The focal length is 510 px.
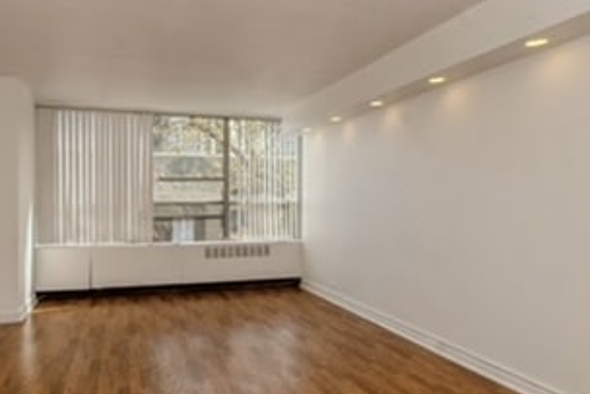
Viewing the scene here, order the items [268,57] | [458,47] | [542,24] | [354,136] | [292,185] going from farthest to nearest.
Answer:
[292,185]
[354,136]
[268,57]
[458,47]
[542,24]

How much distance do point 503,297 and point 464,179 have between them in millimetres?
949

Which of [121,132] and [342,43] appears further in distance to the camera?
[121,132]

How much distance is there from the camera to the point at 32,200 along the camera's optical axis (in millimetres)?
6007

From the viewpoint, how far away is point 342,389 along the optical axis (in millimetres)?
3615

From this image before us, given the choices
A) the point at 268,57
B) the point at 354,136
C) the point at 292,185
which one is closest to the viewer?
the point at 268,57

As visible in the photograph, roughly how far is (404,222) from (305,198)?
2534mm

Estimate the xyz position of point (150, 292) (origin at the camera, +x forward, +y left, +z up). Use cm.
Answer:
(681, 200, -127)

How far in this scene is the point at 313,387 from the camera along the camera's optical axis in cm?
363

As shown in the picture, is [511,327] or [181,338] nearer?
[511,327]

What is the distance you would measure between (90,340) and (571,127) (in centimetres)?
422

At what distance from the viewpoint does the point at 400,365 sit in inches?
163

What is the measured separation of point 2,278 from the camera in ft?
16.4

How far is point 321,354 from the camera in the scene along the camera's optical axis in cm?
438

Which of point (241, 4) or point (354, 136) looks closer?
point (241, 4)

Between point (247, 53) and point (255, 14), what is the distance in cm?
93

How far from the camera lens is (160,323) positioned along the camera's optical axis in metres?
5.31

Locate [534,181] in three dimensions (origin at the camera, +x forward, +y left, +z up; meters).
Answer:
(3.57, -1.58, 0.12)

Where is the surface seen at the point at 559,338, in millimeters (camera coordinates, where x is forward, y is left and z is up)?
(3409, -1630, -872)

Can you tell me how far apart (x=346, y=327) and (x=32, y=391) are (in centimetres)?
299

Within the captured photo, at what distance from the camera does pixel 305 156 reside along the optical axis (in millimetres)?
7312

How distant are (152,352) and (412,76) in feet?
10.4

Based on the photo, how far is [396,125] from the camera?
16.8 feet
